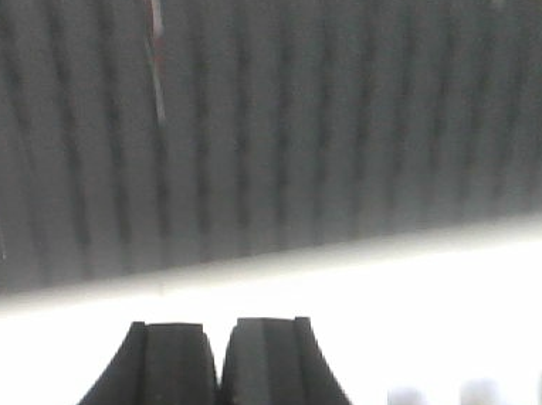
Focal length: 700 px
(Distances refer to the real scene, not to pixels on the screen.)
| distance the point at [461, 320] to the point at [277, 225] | 9.5 cm |
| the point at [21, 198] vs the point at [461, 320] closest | the point at [21, 198] |
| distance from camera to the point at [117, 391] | 8.7 cm |
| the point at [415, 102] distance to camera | 27.6 cm |
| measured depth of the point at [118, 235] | 26.5 cm |
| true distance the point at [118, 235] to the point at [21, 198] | 3.9 cm |
